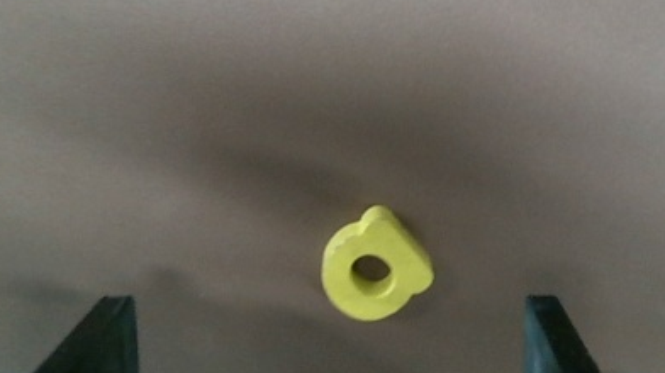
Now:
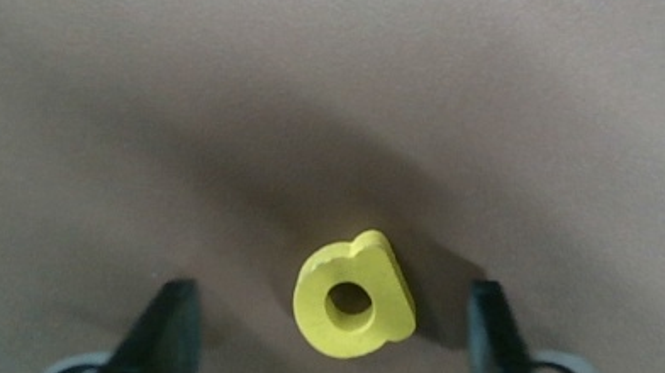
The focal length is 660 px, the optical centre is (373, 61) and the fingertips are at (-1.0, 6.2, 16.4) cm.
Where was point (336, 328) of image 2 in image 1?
[366, 295]
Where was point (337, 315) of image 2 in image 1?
[364, 284]
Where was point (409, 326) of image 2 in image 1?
[428, 278]
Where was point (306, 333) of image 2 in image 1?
[341, 306]
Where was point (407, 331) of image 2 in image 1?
[427, 282]
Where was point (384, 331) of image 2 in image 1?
[407, 287]
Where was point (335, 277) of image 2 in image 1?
[352, 254]
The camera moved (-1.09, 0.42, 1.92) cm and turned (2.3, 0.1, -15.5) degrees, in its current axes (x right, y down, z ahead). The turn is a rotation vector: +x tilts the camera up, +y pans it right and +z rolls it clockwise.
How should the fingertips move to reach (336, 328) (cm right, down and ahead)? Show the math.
Same point in image 1: (366, 295)
Lens distortion: small
With the camera's turn undone = (366, 295) rotated by (-2.3, -0.1, 15.5) degrees = (298, 314)
Shift in x = 298 - 336 = -38 px
Pixels from centre = 298 - 373 = -75 px
Depth = (focal length × move right - pixels from centre × move ahead) / shift = (660 × (-1.09) - (-75) × 1.92) / (-38) = (-719.4 - (-144)) / (-38) = -575.4 / (-38) = 15.1 cm
Right of the camera = (x - centre x) × depth / focal length = (336 - 373) × 15.1 / 660 = -0.8 cm
Down from the camera = (y - centre y) × depth / focal length = (328 - 61) × 15.1 / 660 = 6.1 cm
Offset = (right, down, depth) - fingertips = (-0.8, 6.1, 15.1) - (-1.0, 6.2, 16.4) = (0.2, -0.1, -1.3) cm
Would closing now pinch that exact spot? yes
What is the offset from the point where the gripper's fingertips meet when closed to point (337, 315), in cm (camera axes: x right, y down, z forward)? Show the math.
Same point in image 1: (364, 284)
Lens distortion: small
With the camera's turn undone = (364, 284) rotated by (-2.3, -0.1, 15.5) degrees = (299, 303)
Shift in x = 299 - 337 = -38 px
Pixels from centre = 299 - 373 = -74 px
Depth = (focal length × move right - pixels from centre × move ahead) / shift = (660 × (-1.09) - (-74) × 1.92) / (-38) = (-719.4 - (-142.08)) / (-38) = -577.32 / (-38) = 15.2 cm
Right of the camera = (x - centre x) × depth / focal length = (337 - 373) × 15.2 / 660 = -0.8 cm
Down from the camera = (y - centre y) × depth / focal length = (315 - 61) × 15.2 / 660 = 5.8 cm
Offset = (right, down, depth) - fingertips = (-0.8, 5.8, 15.2) - (-1.0, 6.2, 16.4) = (0.2, -0.4, -1.2) cm
Would closing now pinch that exact spot? yes
